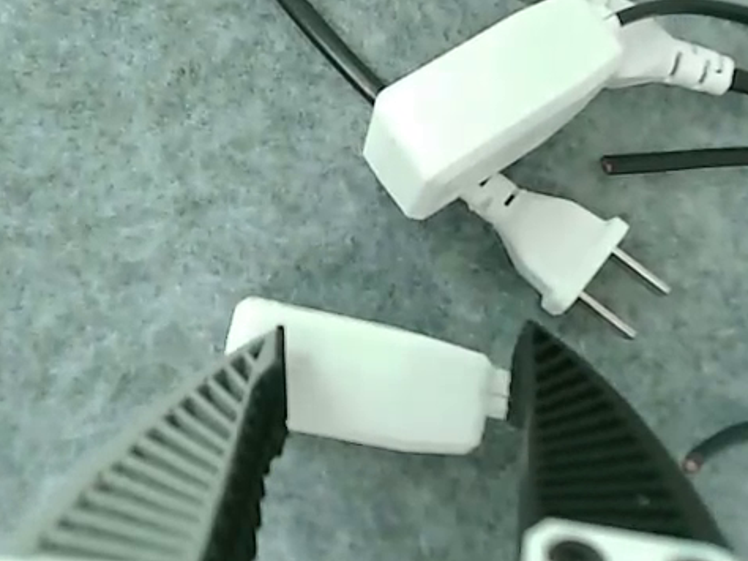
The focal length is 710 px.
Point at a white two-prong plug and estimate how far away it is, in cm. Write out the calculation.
Location: (557, 244)
Edge pixels: (528, 280), (614, 218)
Size in pixels = √((614 - 528)² + (280 - 218)²) = 106 px
Real size ≈ 2.3 cm
Distance = focal length · real size / size in pixels = 710 · 2.3 / 106 = 15.4 cm
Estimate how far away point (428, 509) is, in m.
0.155
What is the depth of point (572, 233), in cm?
15.6
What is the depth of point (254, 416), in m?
0.102
